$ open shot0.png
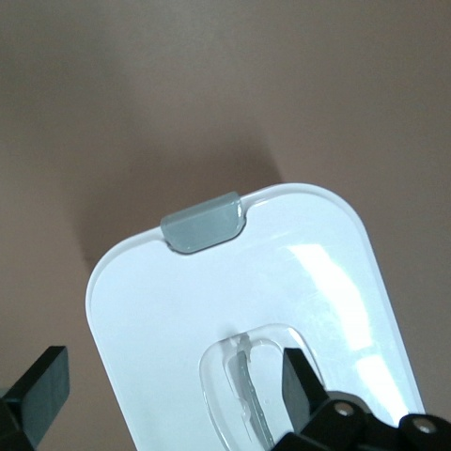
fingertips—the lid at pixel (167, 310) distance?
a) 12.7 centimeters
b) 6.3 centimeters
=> a
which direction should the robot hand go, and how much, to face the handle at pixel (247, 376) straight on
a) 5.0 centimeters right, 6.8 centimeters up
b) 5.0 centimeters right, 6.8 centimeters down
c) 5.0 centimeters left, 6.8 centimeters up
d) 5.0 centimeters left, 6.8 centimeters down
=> b
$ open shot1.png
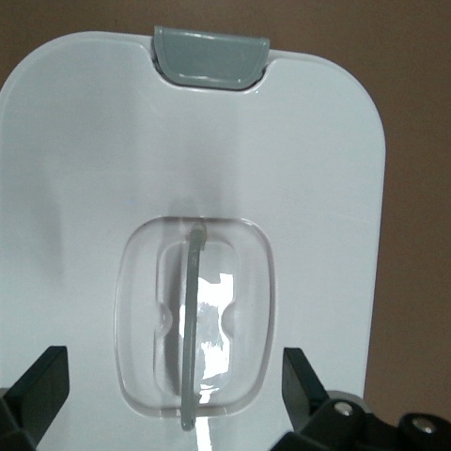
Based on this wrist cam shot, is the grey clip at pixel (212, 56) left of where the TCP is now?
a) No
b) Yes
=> a
